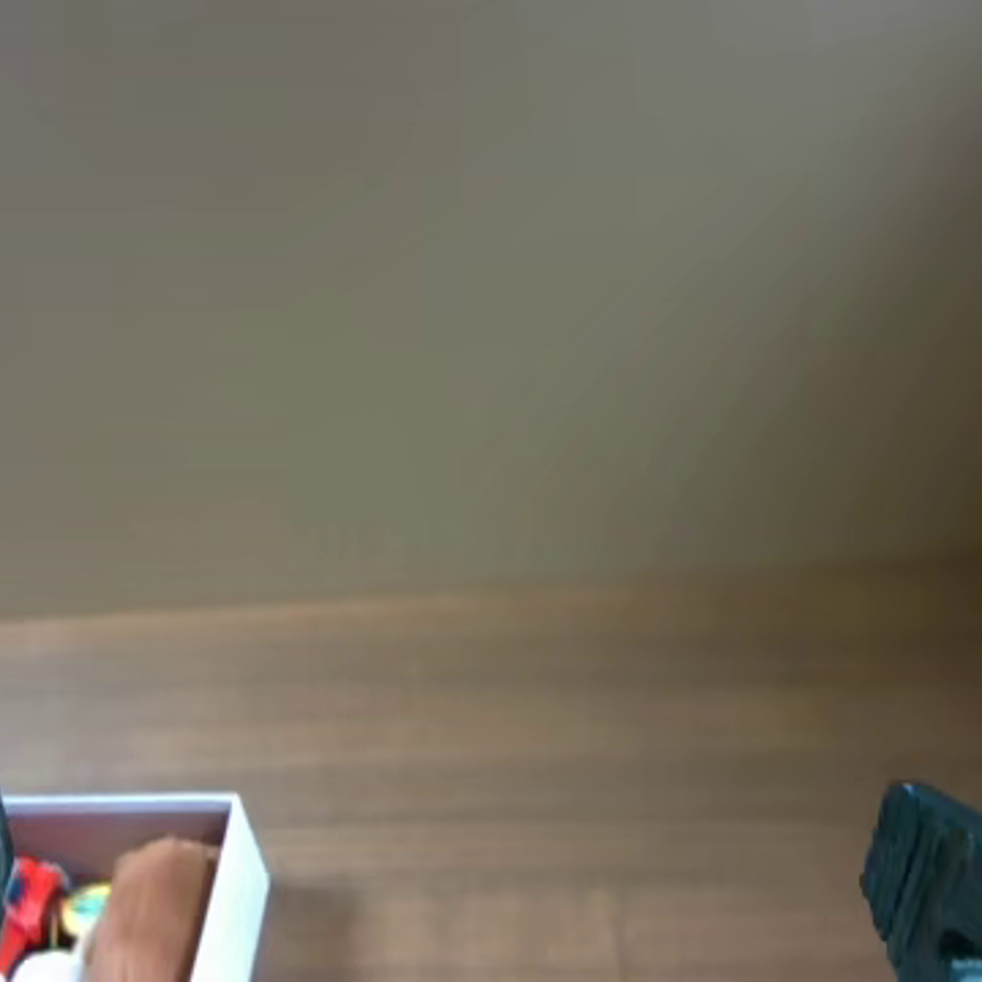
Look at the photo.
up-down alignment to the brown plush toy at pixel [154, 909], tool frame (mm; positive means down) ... 321
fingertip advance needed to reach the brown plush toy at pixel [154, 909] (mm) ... 254
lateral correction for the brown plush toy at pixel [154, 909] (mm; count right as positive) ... -158
